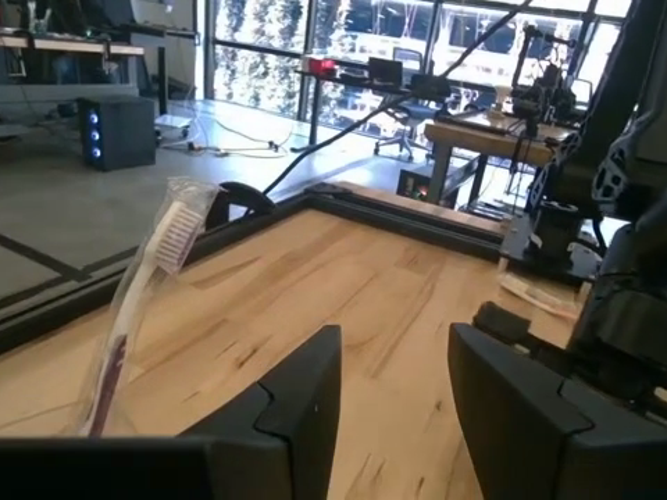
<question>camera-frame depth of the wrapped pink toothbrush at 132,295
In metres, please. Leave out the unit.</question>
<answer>0.211</answer>
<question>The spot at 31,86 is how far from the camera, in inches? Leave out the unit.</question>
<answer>120.6</answer>
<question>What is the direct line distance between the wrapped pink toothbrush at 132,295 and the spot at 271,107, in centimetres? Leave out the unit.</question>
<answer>536.3</answer>
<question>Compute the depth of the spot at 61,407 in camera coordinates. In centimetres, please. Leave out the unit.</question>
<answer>30.6</answer>
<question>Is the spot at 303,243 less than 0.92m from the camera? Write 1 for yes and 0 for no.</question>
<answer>1</answer>
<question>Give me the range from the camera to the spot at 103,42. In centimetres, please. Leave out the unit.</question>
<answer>329.7</answer>
